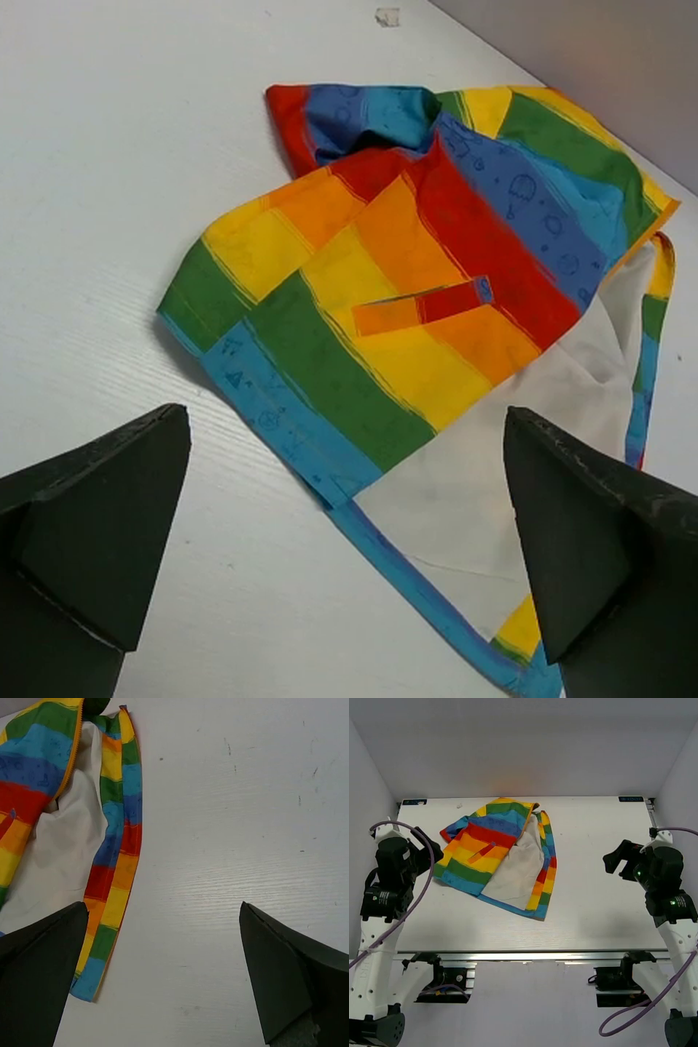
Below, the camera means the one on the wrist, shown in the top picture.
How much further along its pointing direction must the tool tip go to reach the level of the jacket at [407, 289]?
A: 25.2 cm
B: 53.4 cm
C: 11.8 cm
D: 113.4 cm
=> A: 25.2 cm
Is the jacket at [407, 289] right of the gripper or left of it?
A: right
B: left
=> A: right
